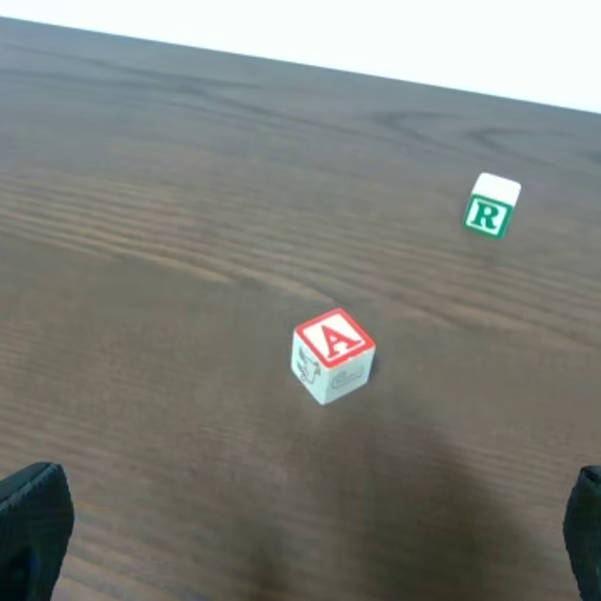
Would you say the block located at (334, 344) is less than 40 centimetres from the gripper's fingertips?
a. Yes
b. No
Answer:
a
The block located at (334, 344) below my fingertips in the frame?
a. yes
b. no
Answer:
b
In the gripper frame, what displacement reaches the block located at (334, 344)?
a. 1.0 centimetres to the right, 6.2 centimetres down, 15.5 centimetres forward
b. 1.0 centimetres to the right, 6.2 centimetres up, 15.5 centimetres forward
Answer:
a
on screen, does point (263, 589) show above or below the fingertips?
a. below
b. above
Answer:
a
